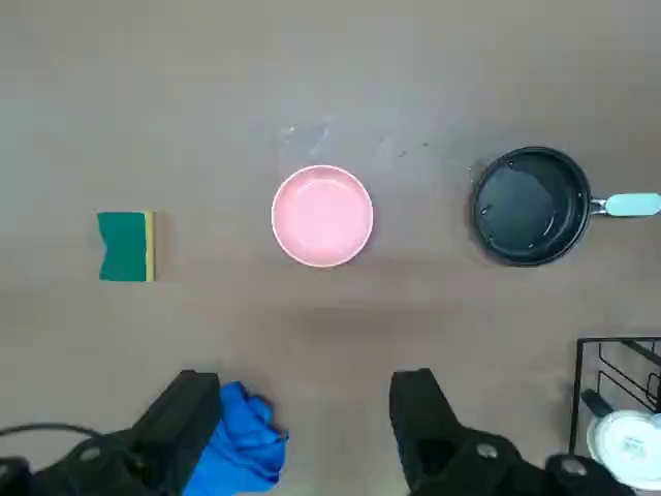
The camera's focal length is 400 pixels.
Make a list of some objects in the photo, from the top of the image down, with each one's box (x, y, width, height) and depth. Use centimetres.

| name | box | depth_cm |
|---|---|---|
| black frying pan | [471, 147, 190, 119] | 56.6 |
| pink plate | [272, 165, 101, 103] | 56.8 |
| green sponge | [98, 211, 56, 71] | 57.0 |
| black wire dish rack | [568, 337, 93, 118] | 60.7 |
| blue cloth | [183, 382, 105, 114] | 60.8 |
| white round lid | [592, 410, 69, 80] | 49.5 |

